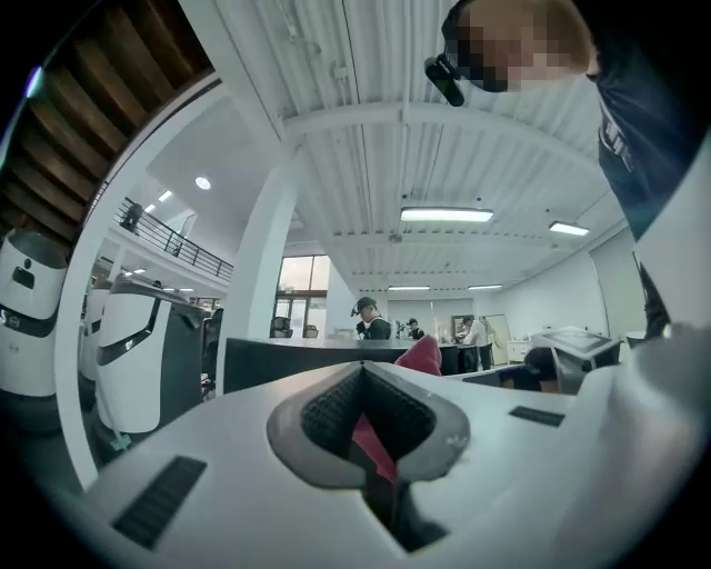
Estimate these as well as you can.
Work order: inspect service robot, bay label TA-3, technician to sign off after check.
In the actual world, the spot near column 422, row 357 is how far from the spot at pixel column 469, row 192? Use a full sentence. The distance from the spot near column 422, row 357 to the spot at pixel column 469, row 192 is 2.47 metres.
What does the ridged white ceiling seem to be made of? It looks like corrugated metal sheeting painted white.
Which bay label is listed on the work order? The bay label listed is TA-3.
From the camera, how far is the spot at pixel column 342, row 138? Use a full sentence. The camera's distance to the spot at pixel column 342, row 138 comes out to 1.31 metres.
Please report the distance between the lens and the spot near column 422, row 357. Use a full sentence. Looking through the camera, the spot near column 422, row 357 is about 0.14 metres away.
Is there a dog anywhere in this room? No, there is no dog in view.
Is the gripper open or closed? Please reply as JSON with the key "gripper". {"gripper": "open"}
